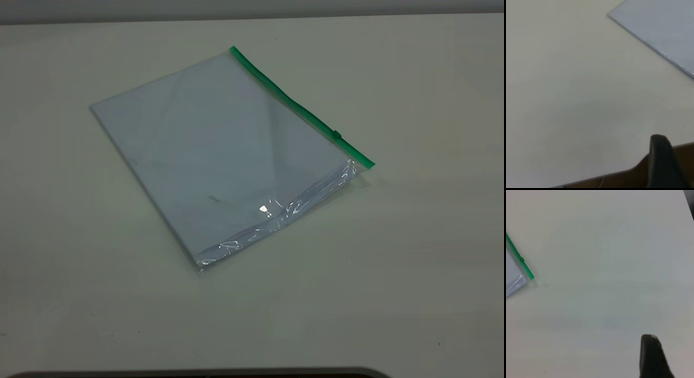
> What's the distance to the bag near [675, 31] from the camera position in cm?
The bag near [675, 31] has a depth from the camera of 58.1 cm.
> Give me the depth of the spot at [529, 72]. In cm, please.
The camera sees the spot at [529, 72] at a depth of 55.1 cm.
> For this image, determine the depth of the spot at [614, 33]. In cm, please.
From the viewpoint of this photo, the spot at [614, 33] is 58.9 cm away.
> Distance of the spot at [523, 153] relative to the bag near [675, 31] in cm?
The actual distance between the bag near [675, 31] and the spot at [523, 153] is close to 43.8 cm.
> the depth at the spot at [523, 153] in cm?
The spot at [523, 153] lies at roughly 47.2 cm from the camera.
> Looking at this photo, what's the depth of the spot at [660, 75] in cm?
The camera is separated from the spot at [660, 75] by 53.4 cm.
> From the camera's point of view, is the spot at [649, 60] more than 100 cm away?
No.
